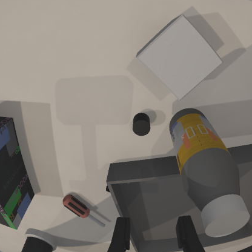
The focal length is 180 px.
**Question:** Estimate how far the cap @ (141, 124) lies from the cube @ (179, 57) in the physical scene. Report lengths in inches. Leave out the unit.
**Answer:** 3.2

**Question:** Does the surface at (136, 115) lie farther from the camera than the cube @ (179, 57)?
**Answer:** Yes

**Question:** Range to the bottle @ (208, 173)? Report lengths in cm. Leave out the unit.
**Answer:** 10.6

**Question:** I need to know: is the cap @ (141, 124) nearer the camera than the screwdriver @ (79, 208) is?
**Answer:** Yes

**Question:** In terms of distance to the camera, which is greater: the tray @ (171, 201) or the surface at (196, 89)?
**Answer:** tray @ (171, 201)

